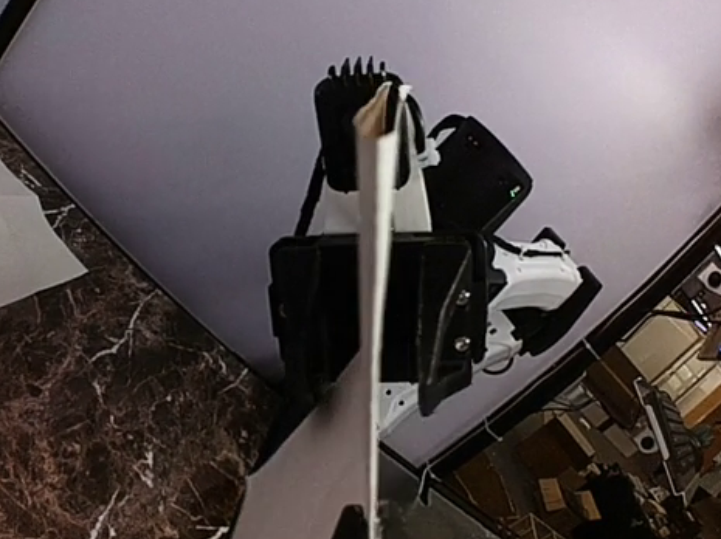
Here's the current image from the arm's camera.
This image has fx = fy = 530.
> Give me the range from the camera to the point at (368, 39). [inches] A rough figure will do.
26 inches
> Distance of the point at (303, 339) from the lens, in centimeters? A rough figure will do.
22 centimeters
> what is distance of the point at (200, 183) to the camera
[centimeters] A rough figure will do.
73 centimeters
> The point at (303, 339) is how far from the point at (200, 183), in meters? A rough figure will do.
0.57 meters
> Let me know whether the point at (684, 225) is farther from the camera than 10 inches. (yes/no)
Yes
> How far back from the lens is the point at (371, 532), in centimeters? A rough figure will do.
8 centimeters
